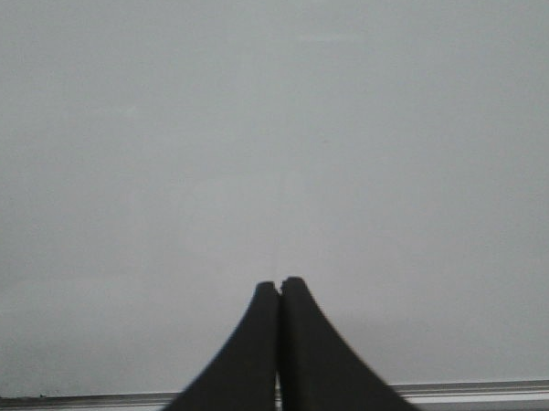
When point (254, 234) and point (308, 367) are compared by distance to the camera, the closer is point (308, 367).
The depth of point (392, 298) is 33cm.
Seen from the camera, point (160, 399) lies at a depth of 35cm.
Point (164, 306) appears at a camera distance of 34cm.
